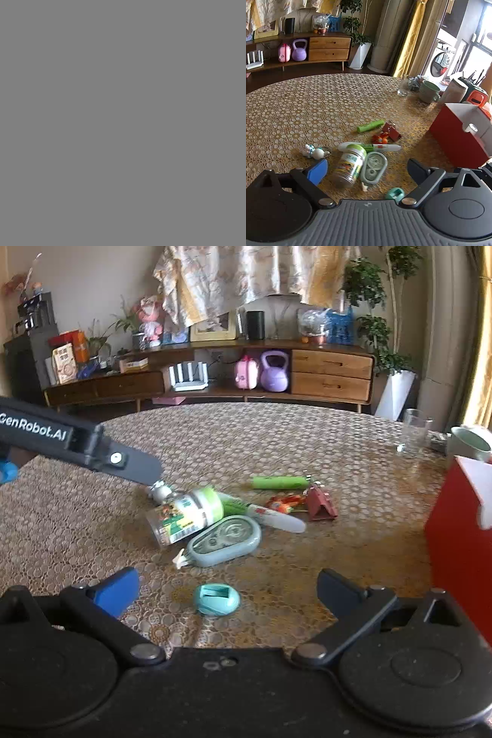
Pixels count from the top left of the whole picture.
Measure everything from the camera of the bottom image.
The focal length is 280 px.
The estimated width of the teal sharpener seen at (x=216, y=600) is 40 millimetres.
